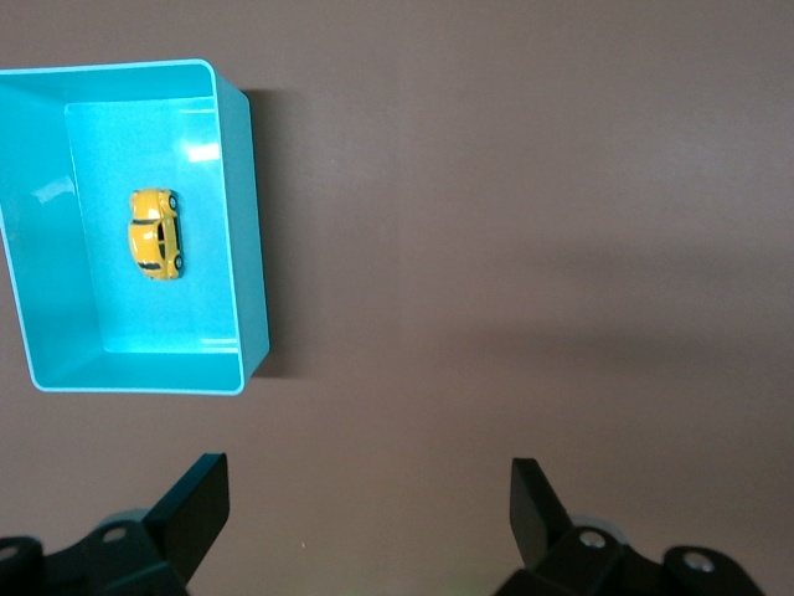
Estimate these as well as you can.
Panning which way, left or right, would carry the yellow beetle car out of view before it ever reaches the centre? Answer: right
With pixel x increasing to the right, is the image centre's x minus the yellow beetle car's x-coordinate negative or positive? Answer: positive
